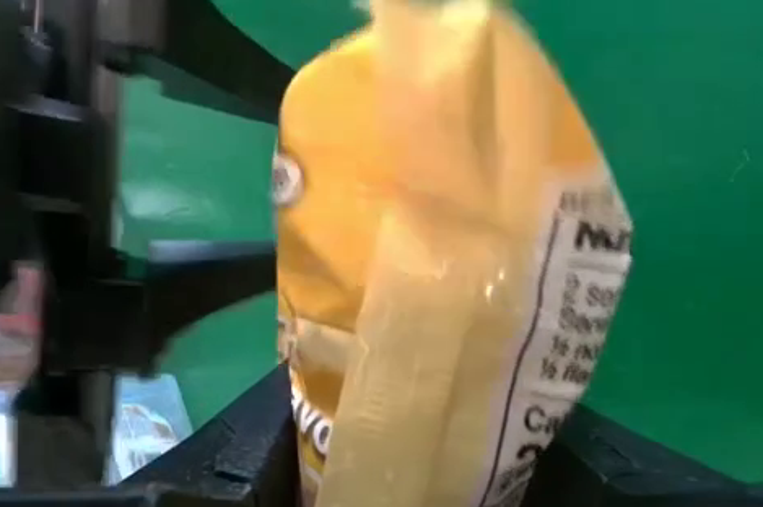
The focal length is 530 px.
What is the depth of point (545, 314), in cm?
6.3
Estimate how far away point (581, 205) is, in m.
0.062
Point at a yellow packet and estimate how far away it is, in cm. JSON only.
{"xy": [438, 277], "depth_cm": 6.1}
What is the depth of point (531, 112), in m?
0.060
